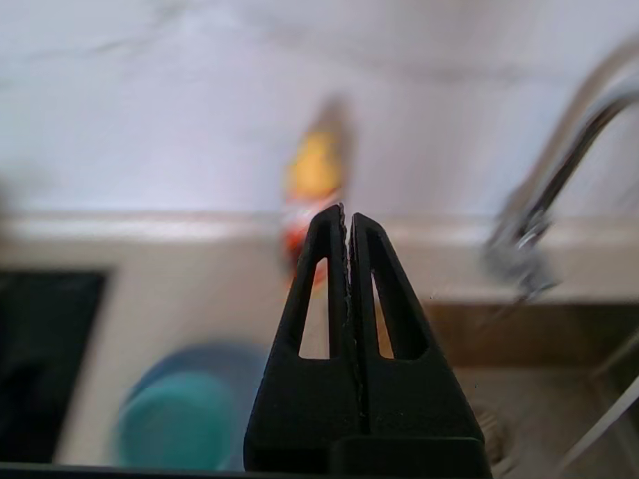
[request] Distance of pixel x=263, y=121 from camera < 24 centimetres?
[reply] no
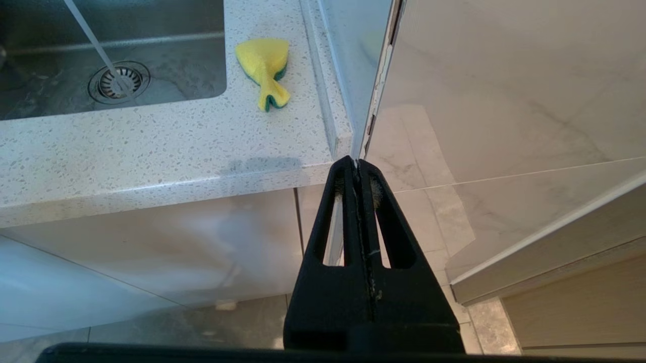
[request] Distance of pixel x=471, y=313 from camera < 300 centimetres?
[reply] yes
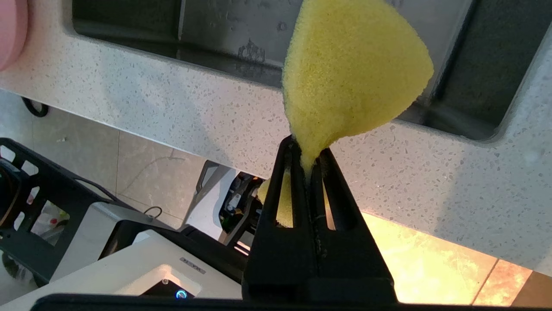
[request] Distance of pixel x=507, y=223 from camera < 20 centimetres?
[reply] no
